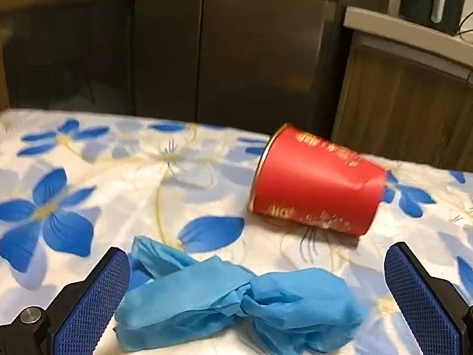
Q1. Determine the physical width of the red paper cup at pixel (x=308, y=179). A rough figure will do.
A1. A grasp on the red paper cup at pixel (x=308, y=179) requires a jaw opening of about 83 mm.

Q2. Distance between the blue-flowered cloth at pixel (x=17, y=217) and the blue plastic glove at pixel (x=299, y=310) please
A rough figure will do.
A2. The real-world distance between the blue-flowered cloth at pixel (x=17, y=217) and the blue plastic glove at pixel (x=299, y=310) is approximately 208 mm.

